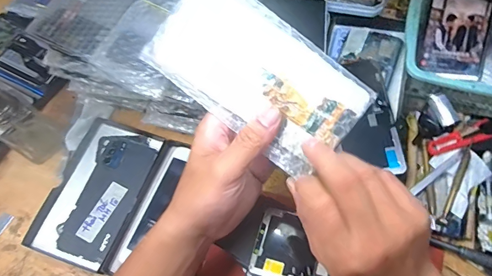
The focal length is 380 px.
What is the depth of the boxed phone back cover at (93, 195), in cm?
47.4
